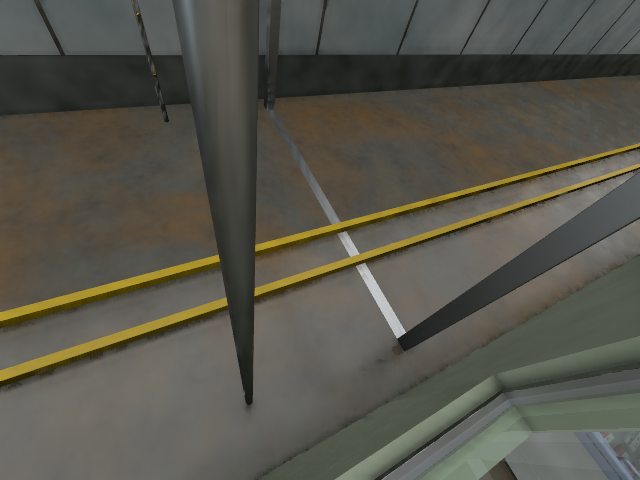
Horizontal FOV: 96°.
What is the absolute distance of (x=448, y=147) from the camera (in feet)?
12.265

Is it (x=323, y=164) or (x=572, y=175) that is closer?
(x=323, y=164)

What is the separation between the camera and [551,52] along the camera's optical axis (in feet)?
17.156

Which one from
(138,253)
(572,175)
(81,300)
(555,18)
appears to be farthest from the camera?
(555,18)

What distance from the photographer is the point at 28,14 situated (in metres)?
2.193

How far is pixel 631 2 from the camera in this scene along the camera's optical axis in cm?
506.0

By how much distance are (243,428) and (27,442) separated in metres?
1.056

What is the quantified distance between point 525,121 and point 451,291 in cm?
386.8

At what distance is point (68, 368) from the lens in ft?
5.393

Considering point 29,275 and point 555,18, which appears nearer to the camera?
point 29,275

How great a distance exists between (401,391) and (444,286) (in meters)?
0.983

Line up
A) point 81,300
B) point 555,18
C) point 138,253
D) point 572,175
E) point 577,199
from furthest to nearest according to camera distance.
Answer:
point 555,18
point 572,175
point 577,199
point 138,253
point 81,300

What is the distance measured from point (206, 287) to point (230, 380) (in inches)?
26.03

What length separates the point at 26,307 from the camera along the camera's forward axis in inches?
67.15

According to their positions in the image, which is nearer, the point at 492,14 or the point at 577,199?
the point at 577,199

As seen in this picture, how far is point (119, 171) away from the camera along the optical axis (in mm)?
2500

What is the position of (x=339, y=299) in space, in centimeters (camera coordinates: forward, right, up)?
(221.6, 15.1, -46.1)

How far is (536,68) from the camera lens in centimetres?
539.6

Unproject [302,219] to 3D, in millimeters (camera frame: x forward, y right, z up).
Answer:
(2591, -159, 186)

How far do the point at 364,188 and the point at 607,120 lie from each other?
5.650 metres

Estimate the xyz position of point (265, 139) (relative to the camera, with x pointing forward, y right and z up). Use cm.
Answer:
(312.0, -59.5, 109.7)

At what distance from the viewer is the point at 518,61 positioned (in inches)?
197.57

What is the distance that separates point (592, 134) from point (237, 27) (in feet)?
22.331
